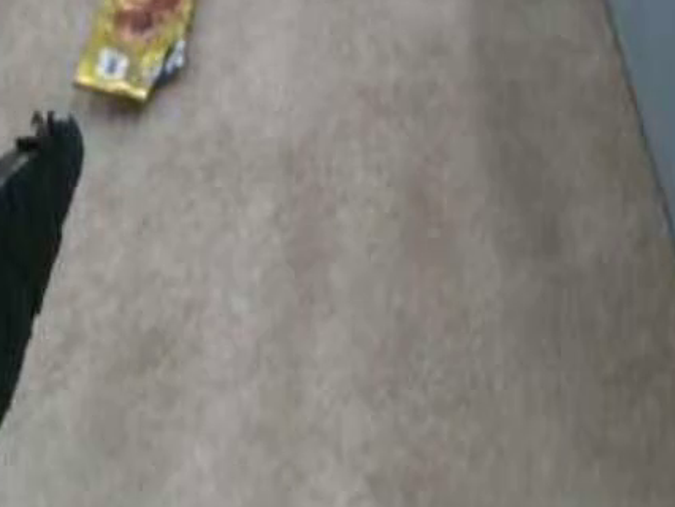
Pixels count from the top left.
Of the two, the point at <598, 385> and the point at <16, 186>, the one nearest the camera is the point at <16, 186>.
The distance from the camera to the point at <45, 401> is 43 centimeters.
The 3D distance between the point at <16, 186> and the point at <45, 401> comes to 36 centimeters.
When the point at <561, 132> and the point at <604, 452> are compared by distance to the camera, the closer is the point at <604, 452>.
